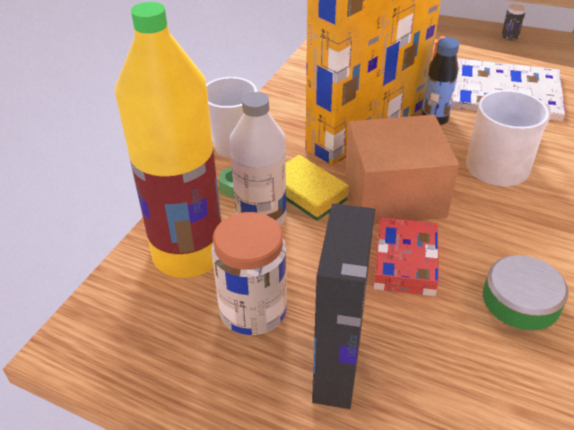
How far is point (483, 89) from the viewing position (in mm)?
1017

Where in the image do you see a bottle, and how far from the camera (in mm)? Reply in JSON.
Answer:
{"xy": [169, 145], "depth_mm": 623}

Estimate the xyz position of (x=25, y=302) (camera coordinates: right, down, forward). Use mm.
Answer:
(-661, 221, 1634)

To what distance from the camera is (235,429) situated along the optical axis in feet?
2.020

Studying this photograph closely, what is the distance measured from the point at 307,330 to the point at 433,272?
0.156 metres

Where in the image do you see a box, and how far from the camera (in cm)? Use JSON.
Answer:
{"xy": [407, 256], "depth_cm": 74.0}

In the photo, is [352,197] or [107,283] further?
[352,197]

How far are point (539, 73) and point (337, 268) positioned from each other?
710mm

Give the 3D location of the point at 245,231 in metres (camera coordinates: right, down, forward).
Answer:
(-0.041, 0.016, 0.639)

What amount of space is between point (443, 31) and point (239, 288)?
224.8cm

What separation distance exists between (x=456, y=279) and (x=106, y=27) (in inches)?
91.60

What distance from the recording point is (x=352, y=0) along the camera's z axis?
74.8cm

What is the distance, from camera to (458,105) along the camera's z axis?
0.997 m

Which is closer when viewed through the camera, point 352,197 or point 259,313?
point 259,313

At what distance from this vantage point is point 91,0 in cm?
287.8

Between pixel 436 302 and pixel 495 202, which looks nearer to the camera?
pixel 436 302

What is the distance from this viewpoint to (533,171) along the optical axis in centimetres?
88.9

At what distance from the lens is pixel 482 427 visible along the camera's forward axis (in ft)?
2.016

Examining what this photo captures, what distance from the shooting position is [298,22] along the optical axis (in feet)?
8.880
